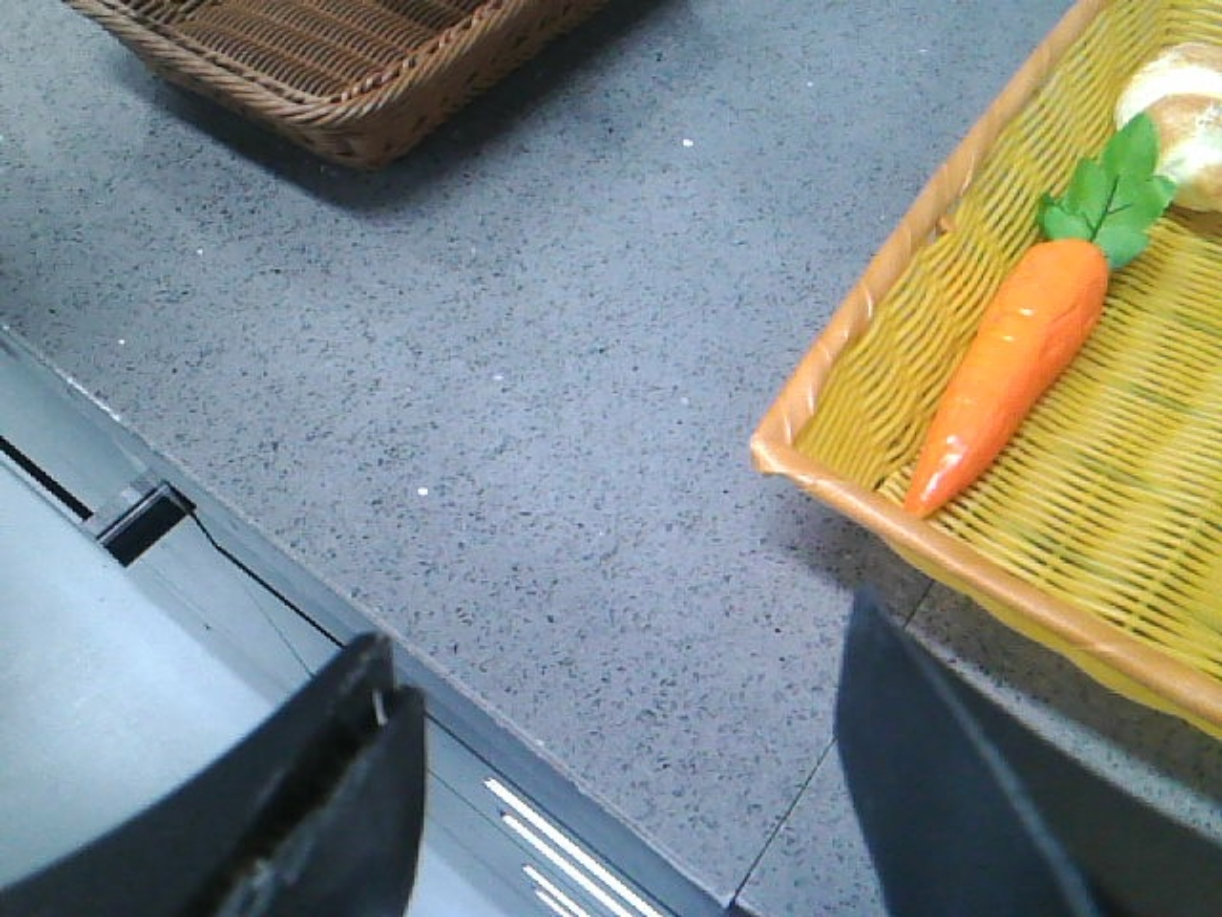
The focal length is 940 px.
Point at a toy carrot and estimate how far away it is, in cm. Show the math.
Location: (1045, 306)
Edges: (997, 294), (1079, 346)
Apparent size = √((1079 - 997)² + (346 - 294)²) = 97 px
Real size ≈ 3.6 cm
Distance = focal length · real size / apparent size = 940 · 3.6 / 97 = 34.9 cm
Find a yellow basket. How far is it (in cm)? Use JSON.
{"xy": [1083, 539], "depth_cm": 34.3}
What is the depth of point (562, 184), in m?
0.475
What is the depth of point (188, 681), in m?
1.213
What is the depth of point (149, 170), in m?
0.487
